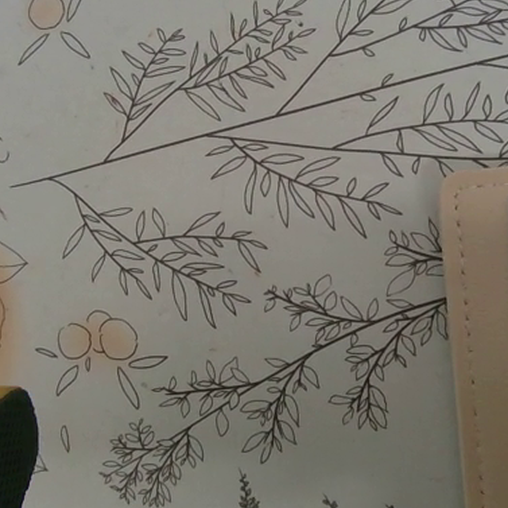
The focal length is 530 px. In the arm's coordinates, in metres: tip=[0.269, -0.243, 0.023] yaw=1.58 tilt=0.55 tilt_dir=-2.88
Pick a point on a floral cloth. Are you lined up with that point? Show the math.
Floral cloth: pixel (258, 92)
Where the gripper would land: (300, 388)
Gap right in the picture ≈ -0.007 m
Gap up in the picture ≈ 0.063 m
Picture right, in the arm's axes = (cos(yaw), sin(yaw)) = (cos(1.58), sin(1.58)) = (-0.009, 1.000)
Picture up, in the arm's axes = (-sin(yaw), cos(yaw)) = (-1.000, -0.009)
Move = gap right * picture right + gap up * picture up = -0.007 * (-0.009, 1.000) + 0.063 * (-1.000, -0.009) = (-0.063, -0.008) m
New position = tip + move = (0.269, -0.243) + (-0.063, -0.008) = (0.206, -0.251) m
Length of the move = sqrt((-0.063)^2 + (-0.008)^2) = 0.064 m
Lined up (within 0.02 m)? 0.064 >= 0.02, so no
